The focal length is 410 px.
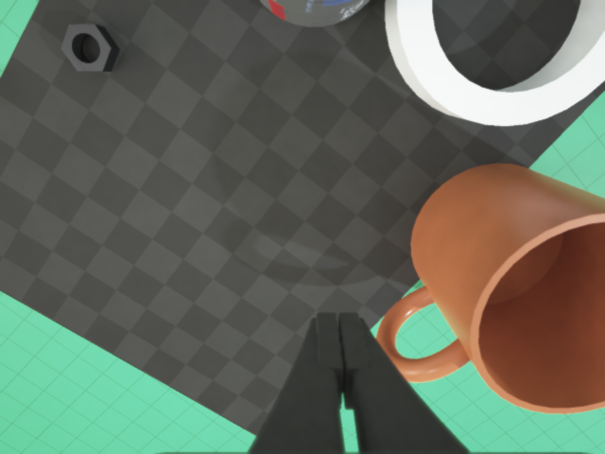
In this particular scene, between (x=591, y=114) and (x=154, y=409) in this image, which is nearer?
(x=591, y=114)

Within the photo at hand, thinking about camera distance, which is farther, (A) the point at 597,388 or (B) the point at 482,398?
(B) the point at 482,398

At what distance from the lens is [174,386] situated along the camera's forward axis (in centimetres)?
25.8

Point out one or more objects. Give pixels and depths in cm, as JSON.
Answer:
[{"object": "nut", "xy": [77, 48], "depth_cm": 18.5}, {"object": "mug", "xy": [528, 305], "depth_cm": 22.4}]

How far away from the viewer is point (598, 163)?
0.698 feet

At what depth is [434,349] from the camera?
25.2cm

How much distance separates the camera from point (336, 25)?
7.41 inches

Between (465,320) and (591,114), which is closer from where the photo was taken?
(465,320)

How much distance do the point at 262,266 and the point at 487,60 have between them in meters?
0.155

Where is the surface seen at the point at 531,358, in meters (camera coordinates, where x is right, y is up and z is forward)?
(0.108, -0.062, 0.191)

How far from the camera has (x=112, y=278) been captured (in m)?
0.231

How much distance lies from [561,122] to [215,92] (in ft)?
0.571

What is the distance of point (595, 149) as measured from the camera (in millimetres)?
210

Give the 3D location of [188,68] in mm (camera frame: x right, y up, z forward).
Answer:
(-54, 75, 194)

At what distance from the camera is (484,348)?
0.192m

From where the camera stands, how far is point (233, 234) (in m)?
0.223

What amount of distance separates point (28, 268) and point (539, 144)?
0.931ft

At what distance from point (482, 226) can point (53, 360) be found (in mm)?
256
